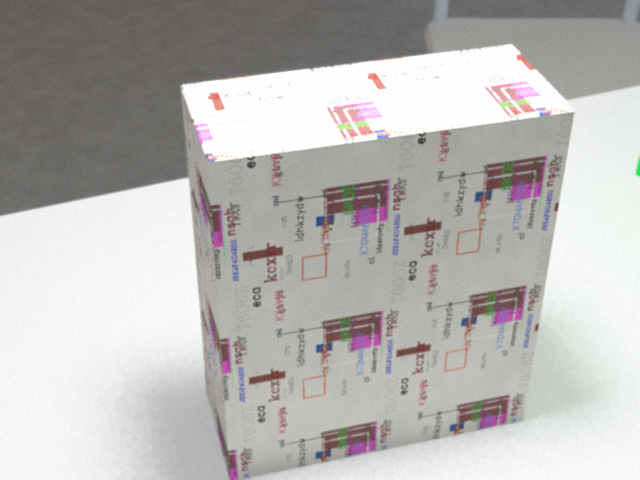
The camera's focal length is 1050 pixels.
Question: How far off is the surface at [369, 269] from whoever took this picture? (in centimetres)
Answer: About 46 cm

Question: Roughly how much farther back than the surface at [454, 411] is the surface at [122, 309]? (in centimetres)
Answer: About 9 cm

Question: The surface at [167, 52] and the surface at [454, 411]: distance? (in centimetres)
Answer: About 262 cm

